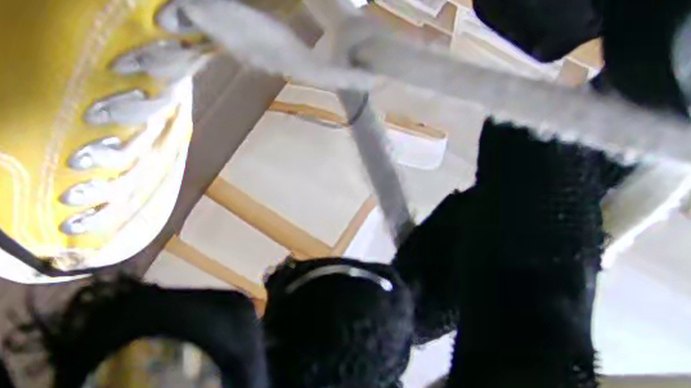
As far as I can tell, point (x=248, y=258) is 44.8 cm from the camera.
In this image, the depth of point (x=690, y=276) is roughly 56.7 cm.
The image puts point (x=251, y=234) at a depth of 45.9 cm.
Point (x=207, y=265) sits 44.0 cm from the camera.
The actual distance between point (x=690, y=276) and point (x=248, y=258) is close to 34.2 cm.
The distance separating point (x=251, y=234) and point (x=207, y=265) is roughly 3.7 cm.
